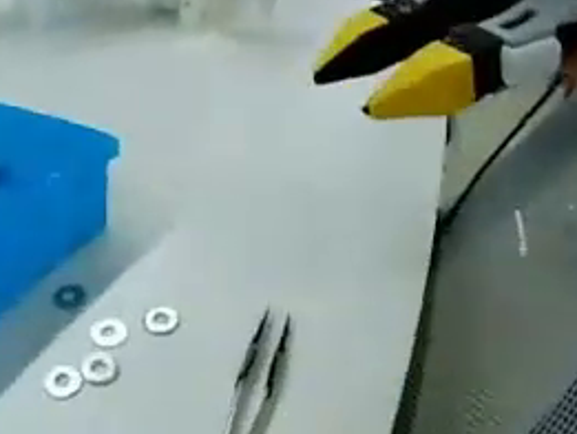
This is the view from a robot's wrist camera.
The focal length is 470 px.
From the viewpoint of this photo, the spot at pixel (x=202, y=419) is 168 millimeters away.
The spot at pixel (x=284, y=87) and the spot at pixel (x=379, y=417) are 384 millimeters apart.
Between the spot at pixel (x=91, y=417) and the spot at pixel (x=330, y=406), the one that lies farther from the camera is the spot at pixel (x=330, y=406).
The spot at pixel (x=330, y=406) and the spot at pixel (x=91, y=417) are 100 millimeters apart.
